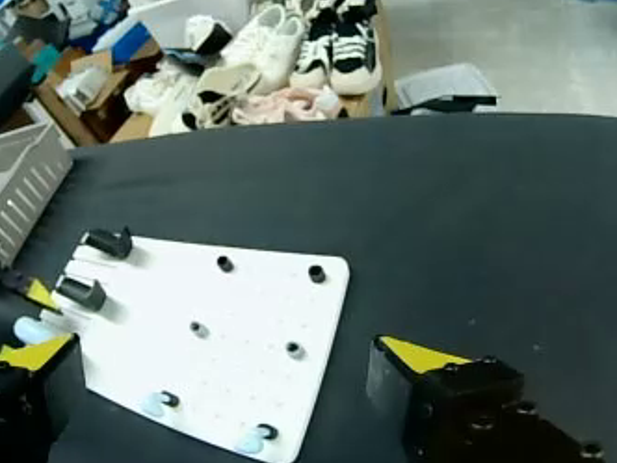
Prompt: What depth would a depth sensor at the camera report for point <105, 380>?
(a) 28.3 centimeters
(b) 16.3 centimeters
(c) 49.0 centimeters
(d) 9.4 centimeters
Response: a

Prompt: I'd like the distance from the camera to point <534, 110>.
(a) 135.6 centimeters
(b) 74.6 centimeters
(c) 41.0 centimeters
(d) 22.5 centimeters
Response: a

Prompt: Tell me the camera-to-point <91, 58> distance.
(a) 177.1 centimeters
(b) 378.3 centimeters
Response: a

